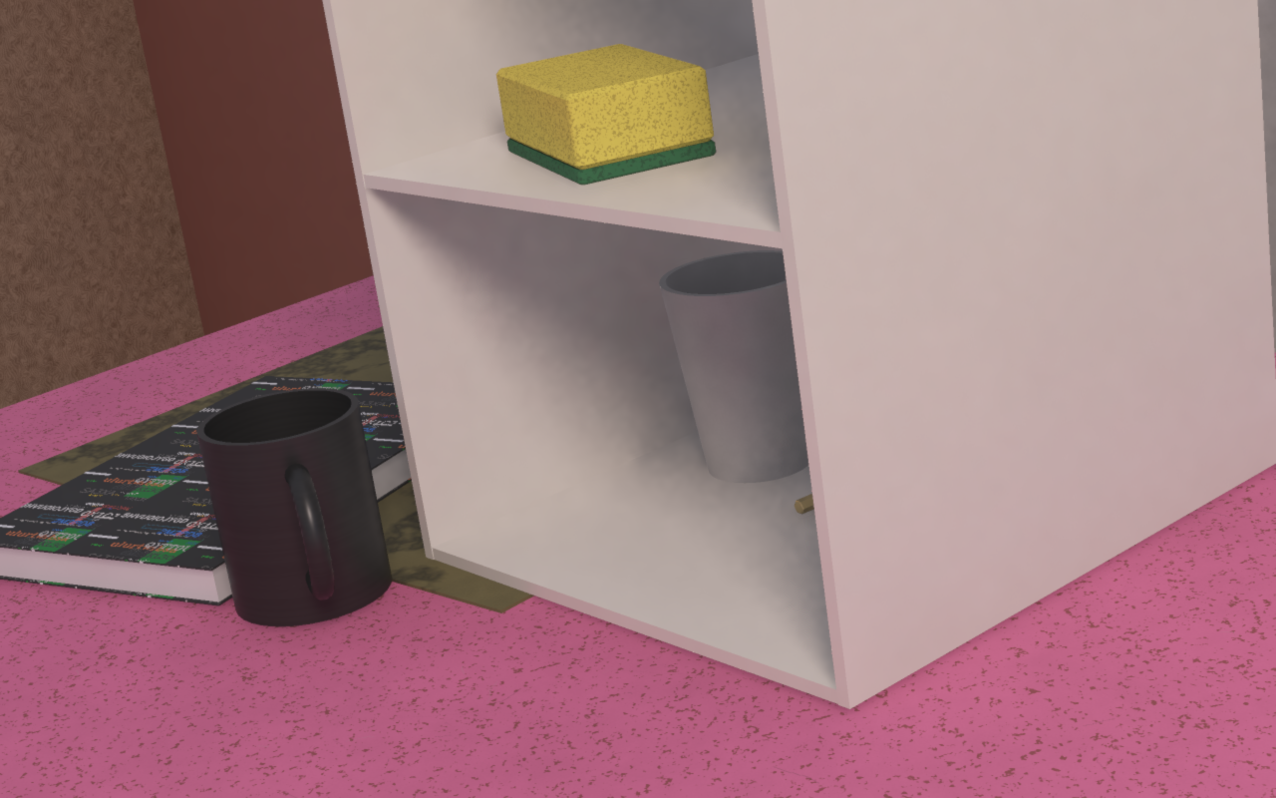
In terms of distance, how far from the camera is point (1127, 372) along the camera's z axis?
875 mm

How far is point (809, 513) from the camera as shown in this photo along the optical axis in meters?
0.96

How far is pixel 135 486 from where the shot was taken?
1088mm

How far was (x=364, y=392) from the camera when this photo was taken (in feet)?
3.88

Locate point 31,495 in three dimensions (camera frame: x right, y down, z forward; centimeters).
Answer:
(-32.4, 5.1, 115.9)

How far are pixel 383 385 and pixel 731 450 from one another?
263 mm

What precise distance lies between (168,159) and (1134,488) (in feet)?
7.62

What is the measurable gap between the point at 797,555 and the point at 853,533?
14.1 cm

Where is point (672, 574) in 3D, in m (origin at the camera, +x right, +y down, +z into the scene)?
(0.015, 0.074, 0.920)

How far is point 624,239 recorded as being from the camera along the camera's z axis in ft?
3.39

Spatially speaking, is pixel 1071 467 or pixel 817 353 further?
pixel 1071 467

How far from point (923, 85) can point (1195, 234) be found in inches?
7.17

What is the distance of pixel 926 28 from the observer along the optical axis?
76.5cm

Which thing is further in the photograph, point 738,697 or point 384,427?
point 384,427

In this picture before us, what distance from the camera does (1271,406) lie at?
948 mm

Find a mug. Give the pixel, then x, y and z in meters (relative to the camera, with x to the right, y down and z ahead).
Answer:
(295,506), at (-0.141, 0.044, 0.894)

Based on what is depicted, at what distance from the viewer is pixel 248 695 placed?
0.88m

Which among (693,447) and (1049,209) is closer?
(1049,209)
